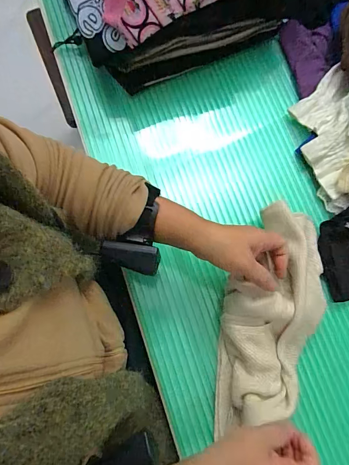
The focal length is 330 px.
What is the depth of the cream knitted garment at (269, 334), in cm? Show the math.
Edge pixels: (280, 200), (221, 438)
True span ≈ 32.4 cm
Apparent span = √((280 - 221)² + (438 - 200)²) = 245 px
Depth = focal length × true span / apparent span = 330 × 32.4 / 245 = 43.6 cm
